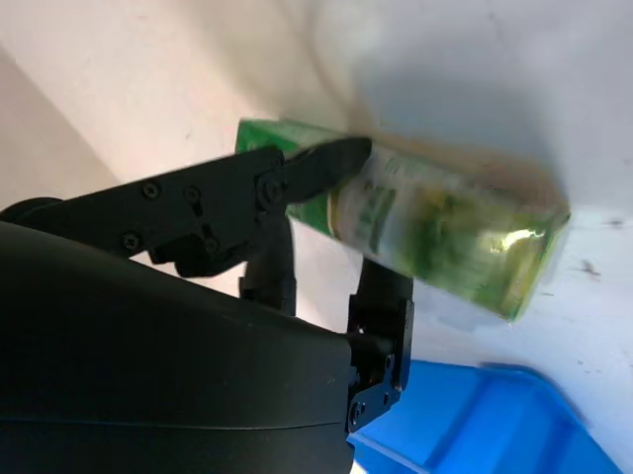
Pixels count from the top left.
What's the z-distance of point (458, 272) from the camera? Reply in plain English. Point (458, 272) lies at roughly 0.135 metres from the camera.
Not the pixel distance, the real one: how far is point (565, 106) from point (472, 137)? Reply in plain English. Measured point to point, point (565, 106) and point (472, 137) are 0.033 metres apart.
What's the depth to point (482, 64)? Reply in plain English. From the viewpoint of this photo, point (482, 64) is 0.125 metres away.
